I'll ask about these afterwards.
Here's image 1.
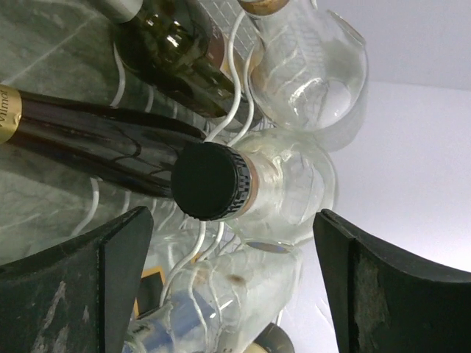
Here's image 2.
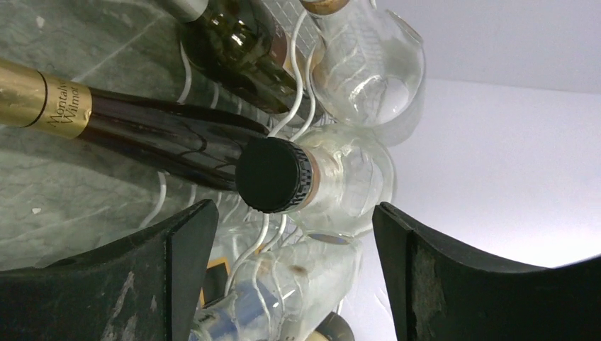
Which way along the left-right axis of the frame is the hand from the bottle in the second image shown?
Right.
